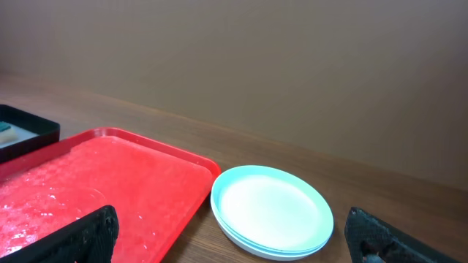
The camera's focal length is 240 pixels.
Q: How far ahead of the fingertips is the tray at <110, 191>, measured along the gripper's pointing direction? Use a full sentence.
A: Counting only the direction the gripper points, the tray at <110, 191> is ahead of the jaw tips by 20.8 centimeters.
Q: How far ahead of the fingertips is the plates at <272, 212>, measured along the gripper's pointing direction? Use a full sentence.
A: Counting only the direction the gripper points, the plates at <272, 212> is ahead of the jaw tips by 20.3 centimeters.
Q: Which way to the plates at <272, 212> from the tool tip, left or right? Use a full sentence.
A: To center on the plates at <272, 212>, the arm must translate right.
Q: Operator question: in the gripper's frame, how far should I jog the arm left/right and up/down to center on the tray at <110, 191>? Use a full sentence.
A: It's 18.1 centimeters to the left and 15.6 centimeters down in the gripper's frame.
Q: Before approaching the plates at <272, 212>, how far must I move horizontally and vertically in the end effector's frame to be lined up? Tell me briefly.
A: You'd move 6.0 centimeters to the right and 19.1 centimeters down.
